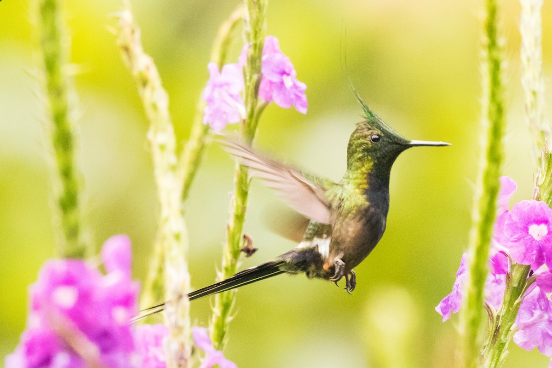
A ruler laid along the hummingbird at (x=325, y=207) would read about 11 centimeters.
